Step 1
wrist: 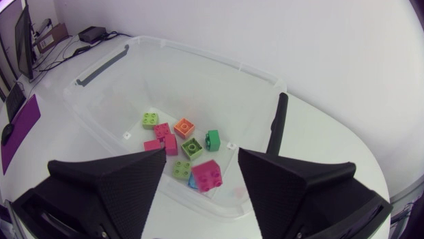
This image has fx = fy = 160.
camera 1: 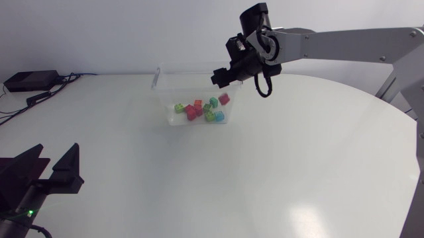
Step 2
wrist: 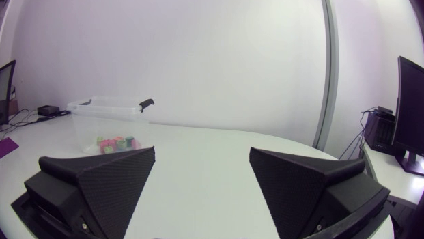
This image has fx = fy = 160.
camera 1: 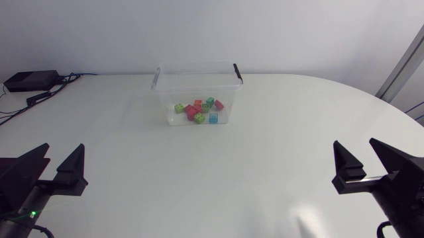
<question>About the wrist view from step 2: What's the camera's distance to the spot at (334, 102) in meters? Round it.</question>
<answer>0.55</answer>
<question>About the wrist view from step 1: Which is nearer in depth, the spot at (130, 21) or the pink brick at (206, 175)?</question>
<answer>pink brick at (206, 175)</answer>
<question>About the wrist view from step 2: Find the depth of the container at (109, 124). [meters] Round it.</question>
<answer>0.38</answer>
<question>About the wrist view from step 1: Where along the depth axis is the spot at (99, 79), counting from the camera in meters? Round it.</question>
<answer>0.20</answer>
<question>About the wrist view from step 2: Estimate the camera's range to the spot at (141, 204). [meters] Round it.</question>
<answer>0.28</answer>
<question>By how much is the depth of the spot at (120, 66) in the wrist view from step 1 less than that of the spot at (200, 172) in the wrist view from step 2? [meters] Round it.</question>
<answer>0.20</answer>
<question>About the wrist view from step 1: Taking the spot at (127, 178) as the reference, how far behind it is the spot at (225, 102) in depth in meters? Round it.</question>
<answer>0.20</answer>
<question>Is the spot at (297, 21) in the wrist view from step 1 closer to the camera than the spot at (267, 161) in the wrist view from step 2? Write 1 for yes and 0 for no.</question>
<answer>0</answer>
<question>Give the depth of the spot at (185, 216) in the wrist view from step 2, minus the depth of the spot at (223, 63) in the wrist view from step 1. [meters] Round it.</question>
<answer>0.05</answer>
